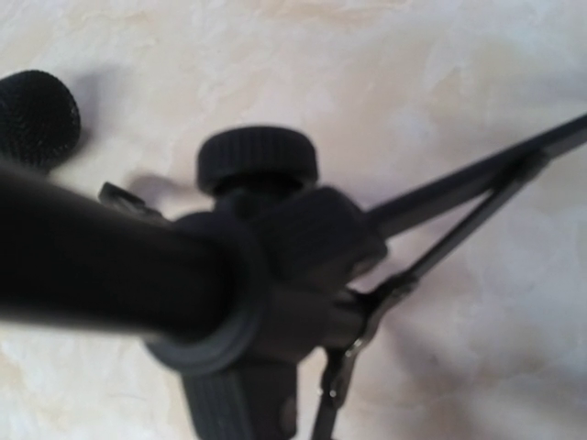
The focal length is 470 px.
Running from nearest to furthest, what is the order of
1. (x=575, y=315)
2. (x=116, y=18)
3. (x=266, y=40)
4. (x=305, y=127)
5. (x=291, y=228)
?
(x=291, y=228), (x=575, y=315), (x=305, y=127), (x=266, y=40), (x=116, y=18)

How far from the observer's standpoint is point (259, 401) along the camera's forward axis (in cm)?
6.3

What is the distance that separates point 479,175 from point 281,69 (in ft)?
0.351

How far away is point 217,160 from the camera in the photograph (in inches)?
3.10

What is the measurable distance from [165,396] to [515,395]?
0.108 meters

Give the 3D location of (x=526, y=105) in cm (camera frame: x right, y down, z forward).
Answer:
(7.5, -3.6, 13.6)

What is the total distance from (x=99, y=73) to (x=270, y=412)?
0.204m

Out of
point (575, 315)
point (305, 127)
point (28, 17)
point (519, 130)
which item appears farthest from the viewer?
point (28, 17)

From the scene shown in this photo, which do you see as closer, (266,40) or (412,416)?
(412,416)

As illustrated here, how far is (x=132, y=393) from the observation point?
0.153m

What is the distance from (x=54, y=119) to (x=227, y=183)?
0.136 metres

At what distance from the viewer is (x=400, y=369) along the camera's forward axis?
0.125 meters

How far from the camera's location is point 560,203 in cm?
12.3

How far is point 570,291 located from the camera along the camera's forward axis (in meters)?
0.115

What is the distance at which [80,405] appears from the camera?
15.9 cm

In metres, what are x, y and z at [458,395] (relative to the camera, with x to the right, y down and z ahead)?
(0.046, 0.047, 0.118)

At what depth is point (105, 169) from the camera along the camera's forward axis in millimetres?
192

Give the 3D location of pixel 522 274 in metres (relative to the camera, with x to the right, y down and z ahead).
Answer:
(0.065, 0.015, 0.121)

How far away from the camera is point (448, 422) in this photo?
116 mm

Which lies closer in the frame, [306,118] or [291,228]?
[291,228]

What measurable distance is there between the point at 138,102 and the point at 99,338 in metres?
0.102

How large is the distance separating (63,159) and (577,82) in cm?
19.9

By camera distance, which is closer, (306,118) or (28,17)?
(306,118)
